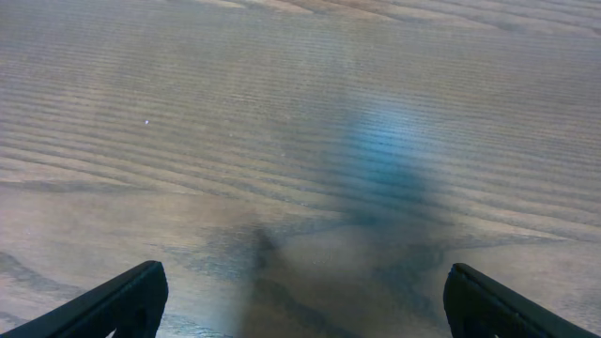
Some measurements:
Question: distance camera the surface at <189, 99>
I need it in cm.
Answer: 22.7 centimeters

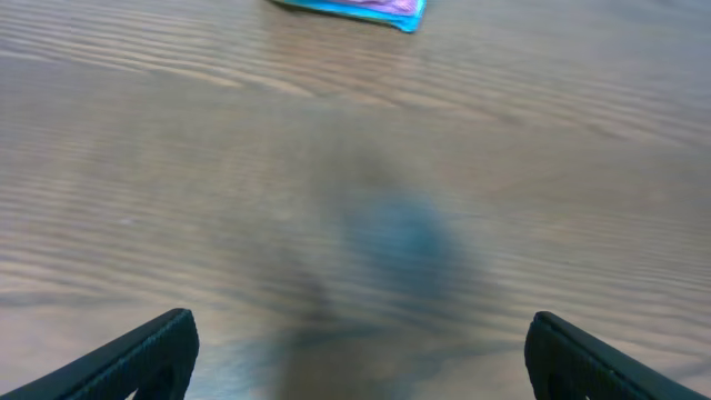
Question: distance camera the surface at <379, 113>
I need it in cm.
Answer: 29.9 centimeters

